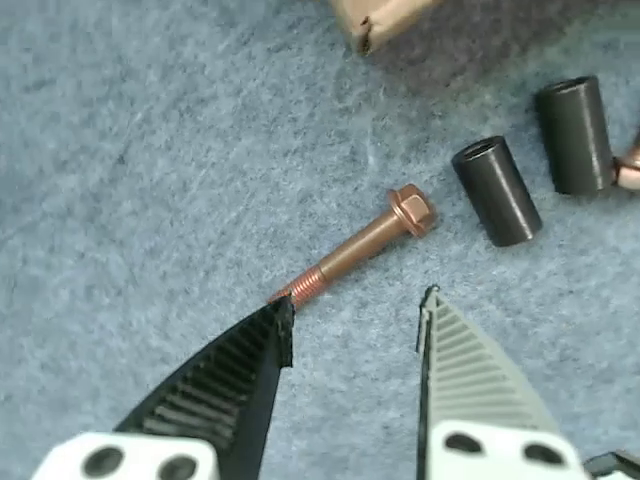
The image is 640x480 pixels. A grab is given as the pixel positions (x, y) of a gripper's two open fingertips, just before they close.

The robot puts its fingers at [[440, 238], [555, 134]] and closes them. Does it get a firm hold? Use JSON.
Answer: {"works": false, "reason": "blocked"}

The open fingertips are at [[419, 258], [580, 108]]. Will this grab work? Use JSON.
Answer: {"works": false, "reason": "blocked"}

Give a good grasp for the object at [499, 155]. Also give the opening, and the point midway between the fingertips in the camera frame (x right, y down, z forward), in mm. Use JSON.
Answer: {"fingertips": [[485, 282], [505, 79]], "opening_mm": 71, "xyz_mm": [60, -18, 156]}

